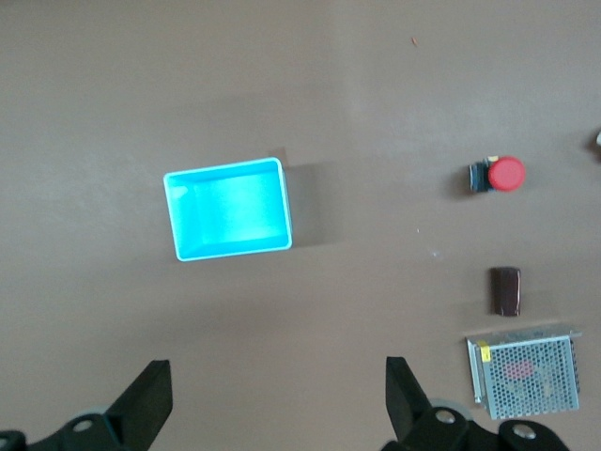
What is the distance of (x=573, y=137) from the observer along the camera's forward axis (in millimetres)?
461

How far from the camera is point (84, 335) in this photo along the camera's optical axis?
1.806 ft

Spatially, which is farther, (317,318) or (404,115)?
(317,318)

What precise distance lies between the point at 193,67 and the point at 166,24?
6.7 centimetres

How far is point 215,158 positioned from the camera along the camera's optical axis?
50.2cm

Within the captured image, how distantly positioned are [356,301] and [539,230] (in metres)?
0.260

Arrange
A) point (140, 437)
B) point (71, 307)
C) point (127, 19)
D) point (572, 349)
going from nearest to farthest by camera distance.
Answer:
point (140, 437) < point (572, 349) < point (127, 19) < point (71, 307)

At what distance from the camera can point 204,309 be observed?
1.736ft

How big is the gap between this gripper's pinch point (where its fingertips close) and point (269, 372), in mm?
398

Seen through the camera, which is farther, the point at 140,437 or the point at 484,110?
the point at 484,110

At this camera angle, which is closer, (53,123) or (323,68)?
(323,68)

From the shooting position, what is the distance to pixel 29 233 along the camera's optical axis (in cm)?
53.9

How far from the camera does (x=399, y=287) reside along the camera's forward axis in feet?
1.644

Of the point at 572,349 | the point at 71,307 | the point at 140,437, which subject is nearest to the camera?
the point at 140,437

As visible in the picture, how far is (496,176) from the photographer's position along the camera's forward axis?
1.323ft

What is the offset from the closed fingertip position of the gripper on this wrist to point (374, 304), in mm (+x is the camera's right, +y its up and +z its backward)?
(109, -43, -343)

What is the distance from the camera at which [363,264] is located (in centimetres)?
50.2

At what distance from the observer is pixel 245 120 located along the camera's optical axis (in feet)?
1.618

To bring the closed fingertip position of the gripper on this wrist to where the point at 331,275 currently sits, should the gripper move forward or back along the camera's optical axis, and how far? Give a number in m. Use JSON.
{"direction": "forward", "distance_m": 0.343}

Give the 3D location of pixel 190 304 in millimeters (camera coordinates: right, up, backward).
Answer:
(-165, -110, -530)

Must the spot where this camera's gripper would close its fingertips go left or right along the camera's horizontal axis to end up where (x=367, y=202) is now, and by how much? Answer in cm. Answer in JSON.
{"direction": "right", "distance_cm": 9.7}

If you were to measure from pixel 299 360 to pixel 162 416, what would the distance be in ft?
1.325

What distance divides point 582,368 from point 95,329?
70.0 centimetres

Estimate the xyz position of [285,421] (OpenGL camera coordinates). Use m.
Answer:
(-0.026, -0.286, -0.539)

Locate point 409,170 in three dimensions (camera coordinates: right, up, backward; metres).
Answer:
(0.141, 0.078, -0.483)

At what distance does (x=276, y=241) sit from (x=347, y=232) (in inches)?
3.91

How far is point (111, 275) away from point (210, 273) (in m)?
0.152
